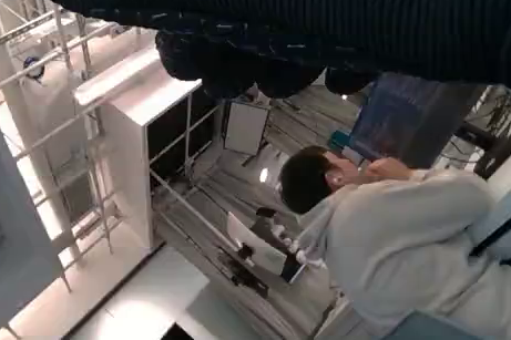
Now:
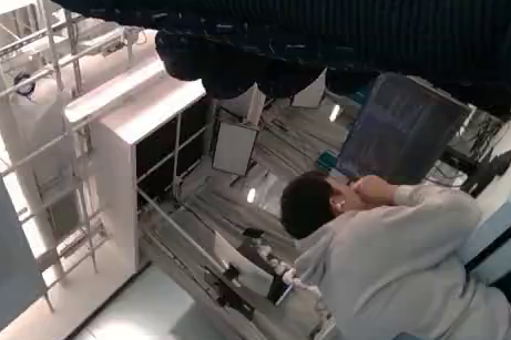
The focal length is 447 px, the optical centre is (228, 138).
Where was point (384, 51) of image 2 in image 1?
on the gripper
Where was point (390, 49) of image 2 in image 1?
on the gripper
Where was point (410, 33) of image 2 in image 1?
on the gripper
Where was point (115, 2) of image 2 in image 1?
on the gripper
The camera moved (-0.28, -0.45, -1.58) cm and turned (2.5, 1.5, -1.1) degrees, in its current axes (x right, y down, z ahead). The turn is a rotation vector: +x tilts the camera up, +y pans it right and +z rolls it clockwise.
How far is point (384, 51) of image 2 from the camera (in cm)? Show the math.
Same point in image 1: it moves with the camera, so can't triangulate
Depth by eye ~ 6.5 cm
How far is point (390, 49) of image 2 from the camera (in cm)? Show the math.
Same point in image 1: it moves with the camera, so can't triangulate
Depth by eye ~ 6.4 cm
